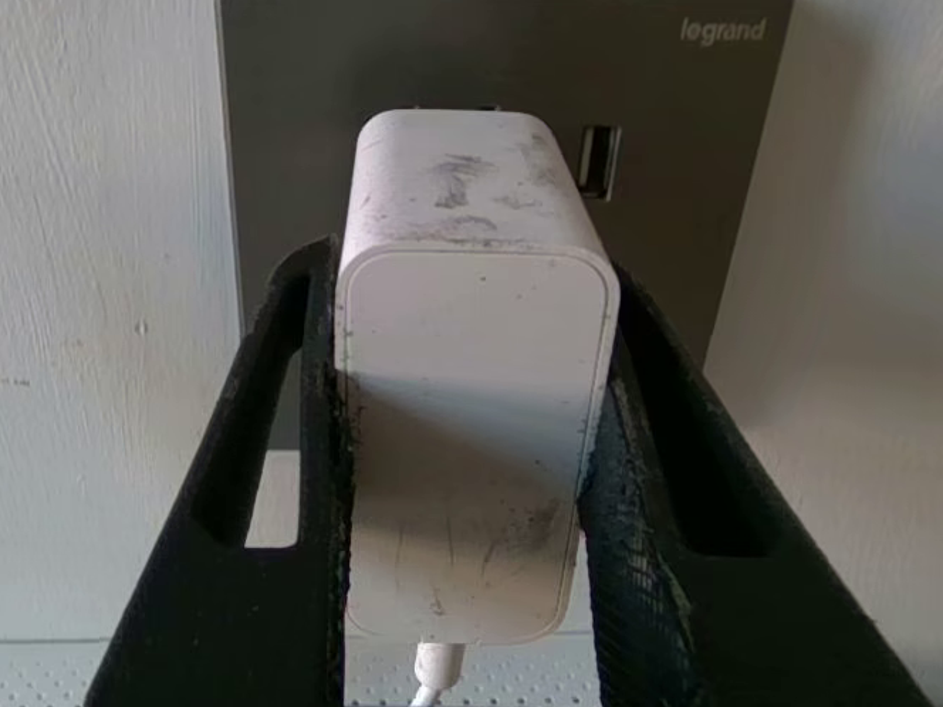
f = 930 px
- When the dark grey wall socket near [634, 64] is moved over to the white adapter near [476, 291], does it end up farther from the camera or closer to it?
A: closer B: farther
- A
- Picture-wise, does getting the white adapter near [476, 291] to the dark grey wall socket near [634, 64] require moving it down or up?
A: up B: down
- A
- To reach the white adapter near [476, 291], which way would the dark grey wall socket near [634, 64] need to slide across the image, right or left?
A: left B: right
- A
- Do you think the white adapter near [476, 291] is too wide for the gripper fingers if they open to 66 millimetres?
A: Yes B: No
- B
